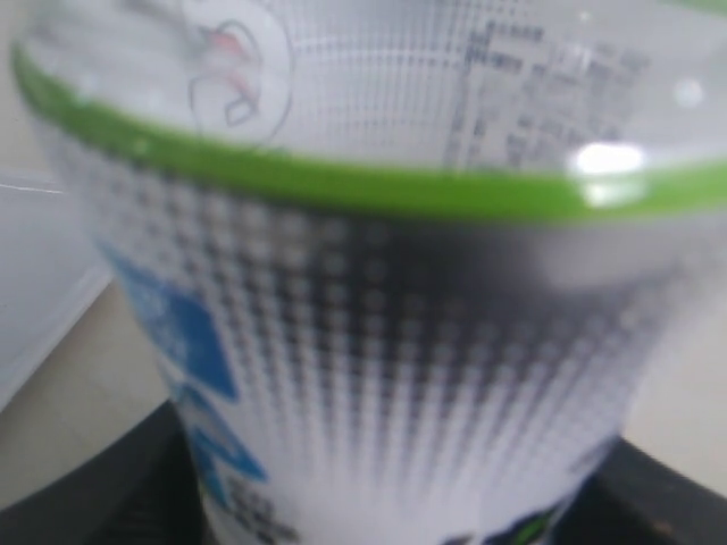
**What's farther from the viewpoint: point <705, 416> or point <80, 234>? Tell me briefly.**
Probably point <80, 234>.

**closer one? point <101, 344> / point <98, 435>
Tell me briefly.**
Looks like point <98, 435>.

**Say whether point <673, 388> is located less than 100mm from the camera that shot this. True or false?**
False

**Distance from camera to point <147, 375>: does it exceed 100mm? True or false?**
True

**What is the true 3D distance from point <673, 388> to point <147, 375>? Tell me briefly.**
~209mm

